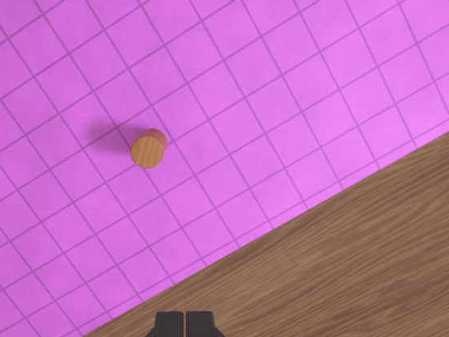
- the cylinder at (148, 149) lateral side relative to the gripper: left
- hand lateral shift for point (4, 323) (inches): 8.6 left
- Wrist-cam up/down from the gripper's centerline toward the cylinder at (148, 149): up
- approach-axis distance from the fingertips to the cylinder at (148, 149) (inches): 9.9
